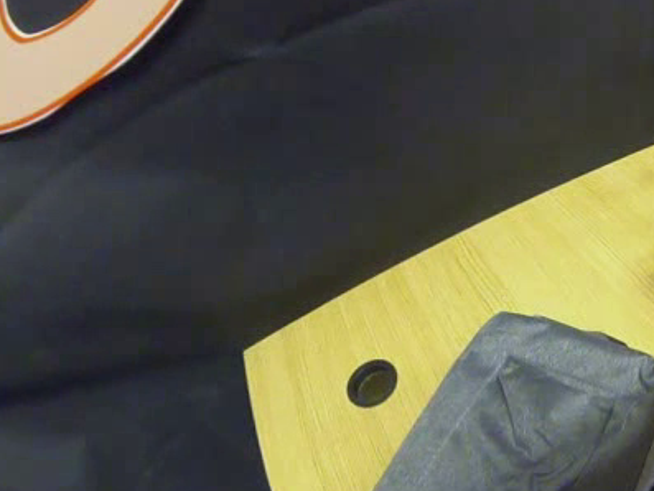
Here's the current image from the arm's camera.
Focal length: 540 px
Input: Point to a grey schoolbag.
Output: column 514, row 447
Input: Give the pixel coordinates of the wooden table.
Output: column 547, row 249
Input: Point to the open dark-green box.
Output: I don't see any open dark-green box in this image.
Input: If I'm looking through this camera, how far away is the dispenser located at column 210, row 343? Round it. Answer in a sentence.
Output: I don't see the dispenser anywhere in the frame.
